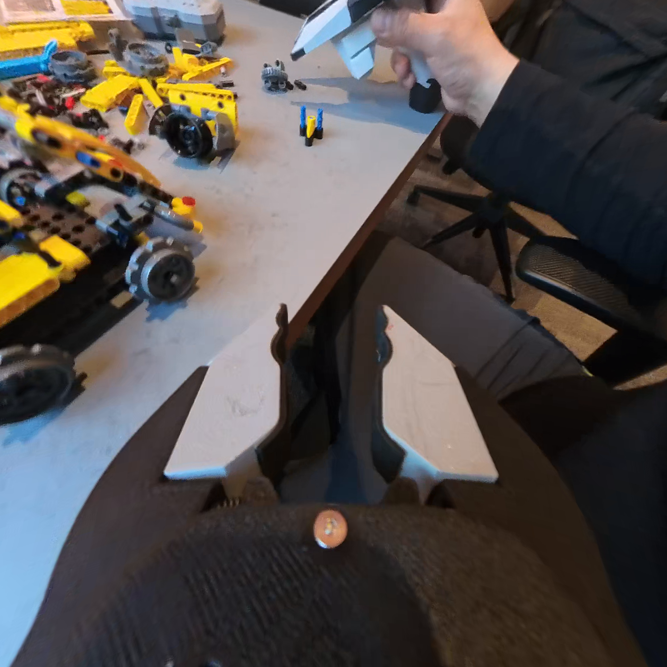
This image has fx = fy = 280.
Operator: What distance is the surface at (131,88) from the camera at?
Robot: About 28.0 cm
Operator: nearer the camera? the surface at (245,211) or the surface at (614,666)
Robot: The surface at (614,666)
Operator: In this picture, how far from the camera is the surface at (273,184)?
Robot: About 24.0 cm
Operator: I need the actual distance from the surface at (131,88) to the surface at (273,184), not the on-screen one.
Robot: About 19.4 cm
